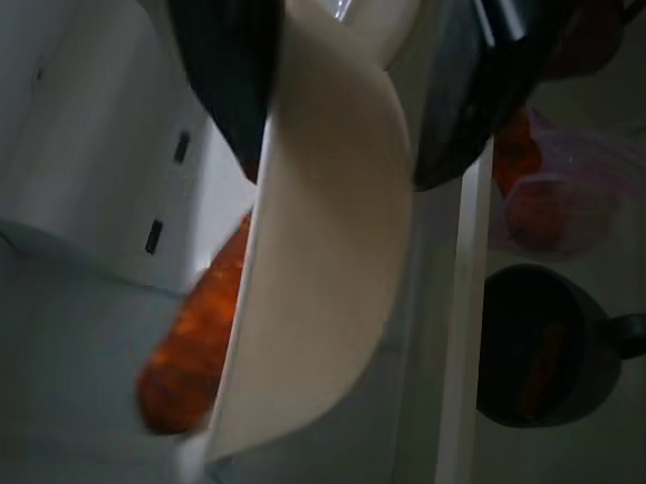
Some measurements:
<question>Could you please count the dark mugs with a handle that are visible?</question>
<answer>There is one dark mug with a handle visible.</answer>
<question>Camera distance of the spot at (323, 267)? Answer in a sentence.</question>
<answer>From the lens, the spot at (323, 267) is about 3.2in away.</answer>
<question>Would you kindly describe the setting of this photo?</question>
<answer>It appears to be a dimly lit space with pale, smooth surfaces and a raised pale edge or divider.</answer>
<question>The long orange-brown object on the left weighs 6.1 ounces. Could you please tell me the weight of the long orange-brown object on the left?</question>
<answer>It weighs 6.1 ounces, according to the information provided.</answer>
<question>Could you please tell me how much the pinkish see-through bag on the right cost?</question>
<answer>I'm sorry, but I can't tell the bag's price from the photo.</answer>
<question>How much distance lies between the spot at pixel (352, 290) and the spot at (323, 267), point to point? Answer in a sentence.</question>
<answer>The 3D distance between the spot at pixel (352, 290) and the spot at (323, 267) comes to 0.4in.</answer>
